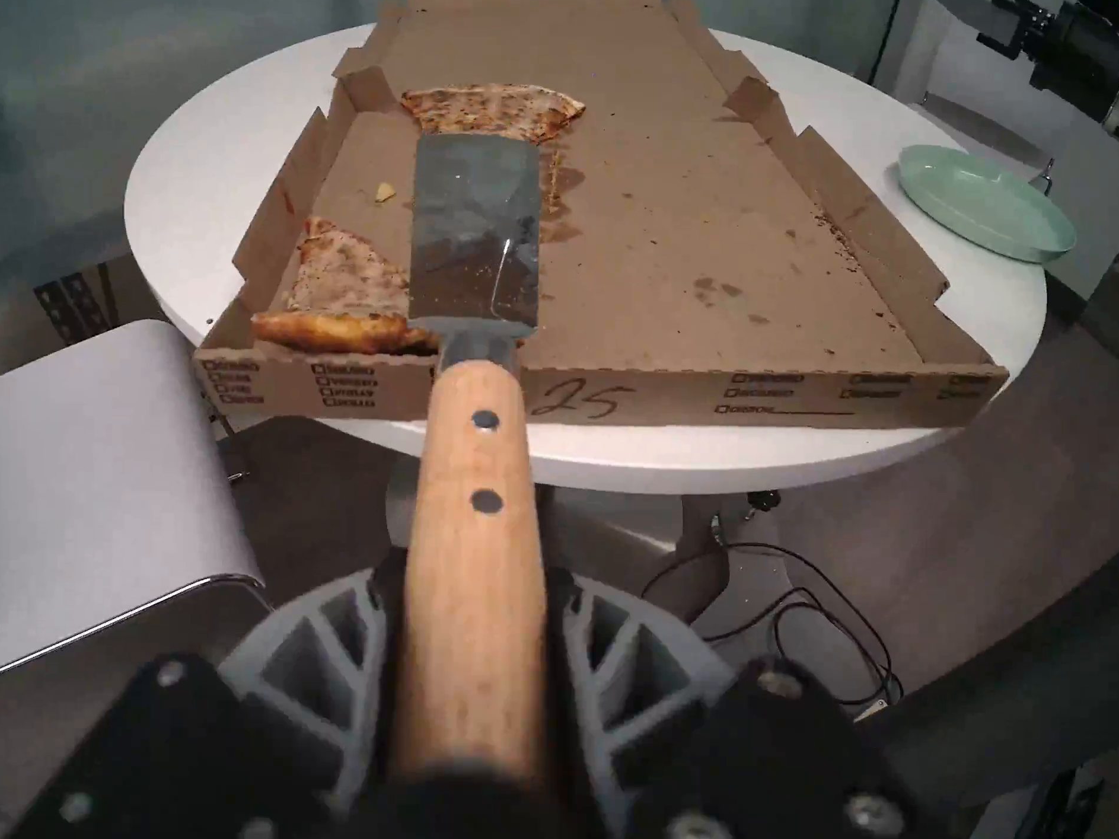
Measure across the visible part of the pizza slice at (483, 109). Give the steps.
Real size ≈ 16.8 cm
Opposite edges: (401, 102), (574, 118)
Apparent size = √((574 - 401)² + (118 - 102)²) = 174 px
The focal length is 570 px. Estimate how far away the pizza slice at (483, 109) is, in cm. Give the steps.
Distance from the camera = focal length × real size / apparent size = 570 × 16.8 / 174 = 55.0 cm
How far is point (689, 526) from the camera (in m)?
1.10
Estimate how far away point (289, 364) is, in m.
0.26
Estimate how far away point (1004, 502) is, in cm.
113.5
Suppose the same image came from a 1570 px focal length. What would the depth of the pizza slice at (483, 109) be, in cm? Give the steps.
Distance from the camera = focal length × real size / apparent size = 1570 × 16.8 / 174 = 151.6 cm
